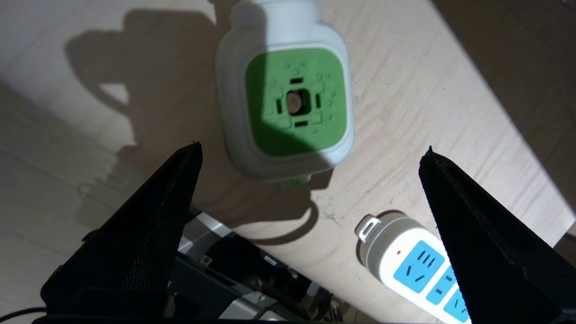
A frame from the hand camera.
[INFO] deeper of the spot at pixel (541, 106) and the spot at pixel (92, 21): spot at pixel (541, 106)
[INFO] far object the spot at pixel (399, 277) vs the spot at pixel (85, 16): spot at pixel (399, 277)
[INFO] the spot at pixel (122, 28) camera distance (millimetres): 156
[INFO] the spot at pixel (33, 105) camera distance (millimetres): 163
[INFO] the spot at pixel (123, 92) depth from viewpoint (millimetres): 164
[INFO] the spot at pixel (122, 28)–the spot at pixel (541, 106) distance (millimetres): 334
